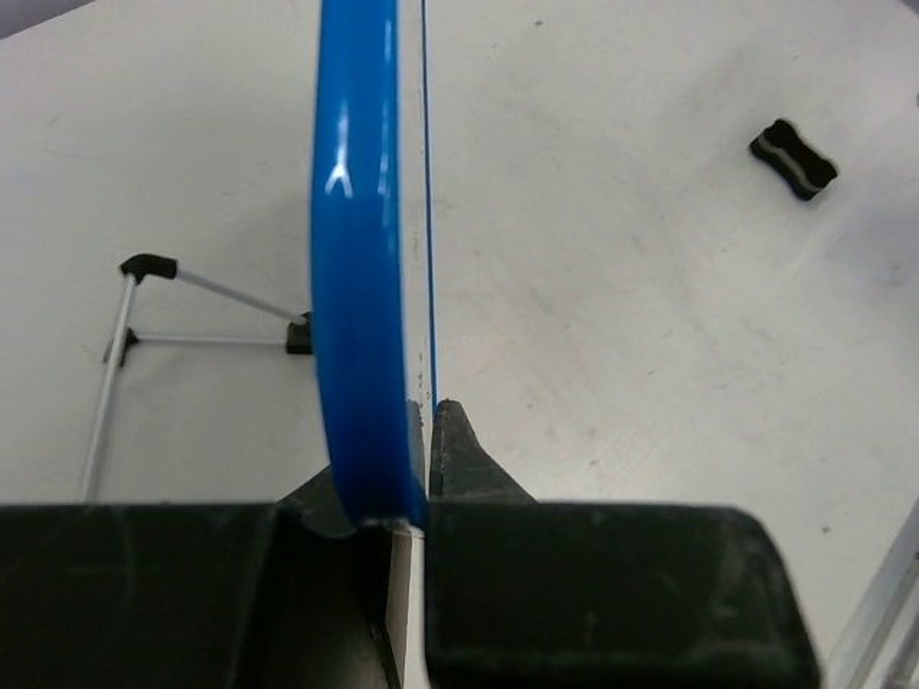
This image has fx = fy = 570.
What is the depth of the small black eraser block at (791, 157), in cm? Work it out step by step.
Real size ≈ 6.9 cm
Edges: (764, 131), (823, 188)
Size in pixels = √((823 - 764)² + (188 - 131)²) = 82 px
Depth = focal length · real size / size in pixels = 570 · 6.9 / 82 = 48.0 cm
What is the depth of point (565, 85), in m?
0.488
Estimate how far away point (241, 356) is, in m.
0.357
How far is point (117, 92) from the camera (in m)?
0.409
